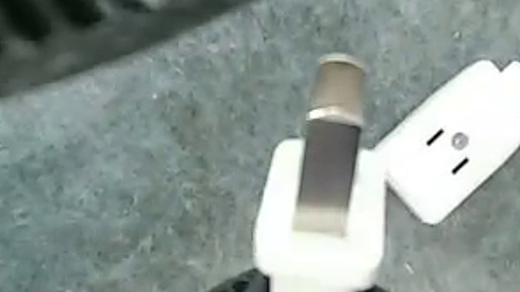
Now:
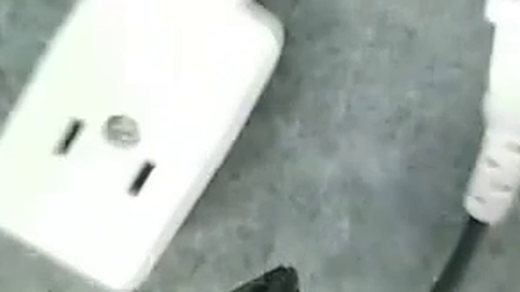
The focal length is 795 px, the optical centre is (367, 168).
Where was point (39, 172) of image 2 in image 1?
[413, 150]
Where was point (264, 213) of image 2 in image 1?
[482, 217]
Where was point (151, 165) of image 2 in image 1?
[467, 160]
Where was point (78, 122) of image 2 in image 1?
[441, 131]
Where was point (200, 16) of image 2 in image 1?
[508, 99]
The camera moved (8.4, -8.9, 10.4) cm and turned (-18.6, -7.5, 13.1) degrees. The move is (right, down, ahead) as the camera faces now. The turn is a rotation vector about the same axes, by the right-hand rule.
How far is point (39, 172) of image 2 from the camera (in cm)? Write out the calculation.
Same point in image 1: (413, 150)
Lens distortion: small
With the camera's turn undone = (413, 150) rotated by (18.6, 7.5, -13.1) degrees = (488, -144)
Disparity in x = 488 - 39 = 449 px
Pixels from centre = 488 - 367 = 121 px
Depth = (focal length * move right - pixels from centre * move ahead) / disparity = (795 * 8.4 - 121 * 10.4) / 449 = (6678 - 1258.4) / 449 = 5419.6 / 449 = 12.1 cm
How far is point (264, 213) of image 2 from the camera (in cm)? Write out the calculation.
Same point in image 1: (482, 217)
Lens distortion: small
With the camera's turn undone = (482, 217) rotated by (18.6, 7.5, -13.1) degrees = (576, -89)
Disparity in x = 576 - 264 = 312 px
Pixels from centre = 576 - 367 = 209 px
Depth = (focal length * move right - pixels from centre * move ahead) / disparity = (795 * 8.4 - 209 * 10.4) / 312 = (6678 - 2173.6) / 312 = 4504.4 / 312 = 14.4 cm
